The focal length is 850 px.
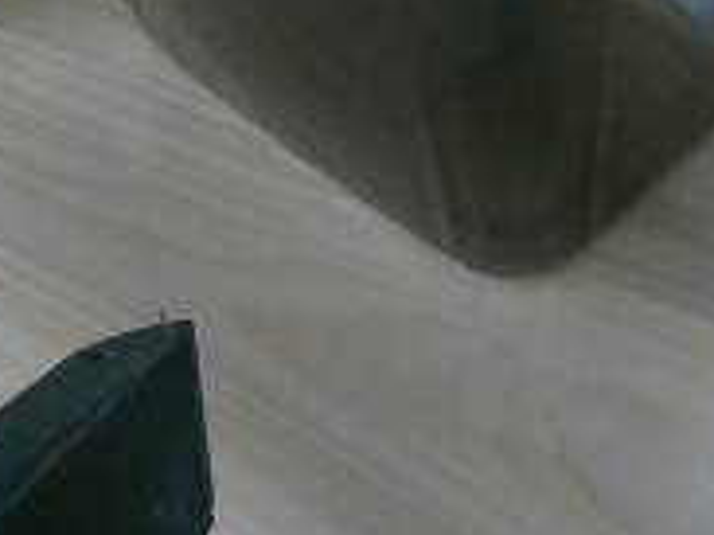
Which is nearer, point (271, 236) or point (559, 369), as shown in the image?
point (559, 369)

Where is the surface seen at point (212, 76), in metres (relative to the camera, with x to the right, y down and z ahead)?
(-0.045, -0.062, 0.290)

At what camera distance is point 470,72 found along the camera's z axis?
0.580 feet

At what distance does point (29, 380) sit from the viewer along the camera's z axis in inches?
9.57

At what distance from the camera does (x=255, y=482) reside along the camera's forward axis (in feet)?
0.692

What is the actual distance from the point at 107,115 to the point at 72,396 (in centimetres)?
24.5

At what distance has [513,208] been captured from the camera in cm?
21.1

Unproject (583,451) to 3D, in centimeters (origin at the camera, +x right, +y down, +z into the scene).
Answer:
(5.4, 4.4, 19.7)

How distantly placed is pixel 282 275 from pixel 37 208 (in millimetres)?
87

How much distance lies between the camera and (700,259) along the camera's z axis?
0.223m

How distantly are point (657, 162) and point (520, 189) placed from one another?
0.181ft

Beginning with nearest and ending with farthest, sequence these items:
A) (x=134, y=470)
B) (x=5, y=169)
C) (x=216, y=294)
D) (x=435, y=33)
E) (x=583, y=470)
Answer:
1. (x=134, y=470)
2. (x=435, y=33)
3. (x=583, y=470)
4. (x=216, y=294)
5. (x=5, y=169)

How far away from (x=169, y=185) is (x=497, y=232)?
0.112 m

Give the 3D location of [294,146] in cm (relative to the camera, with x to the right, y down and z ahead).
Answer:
(-1.8, -3.8, 27.6)

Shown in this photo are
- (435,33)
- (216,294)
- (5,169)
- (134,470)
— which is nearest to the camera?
(134,470)

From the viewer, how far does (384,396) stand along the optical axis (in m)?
0.218

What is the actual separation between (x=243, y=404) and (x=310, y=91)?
0.274 feet

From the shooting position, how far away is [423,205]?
229 mm

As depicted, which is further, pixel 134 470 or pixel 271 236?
pixel 271 236

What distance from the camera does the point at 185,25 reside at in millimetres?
278

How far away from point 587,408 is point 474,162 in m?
0.066

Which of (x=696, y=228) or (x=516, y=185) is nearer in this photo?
(x=516, y=185)

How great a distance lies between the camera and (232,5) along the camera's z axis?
23.5cm
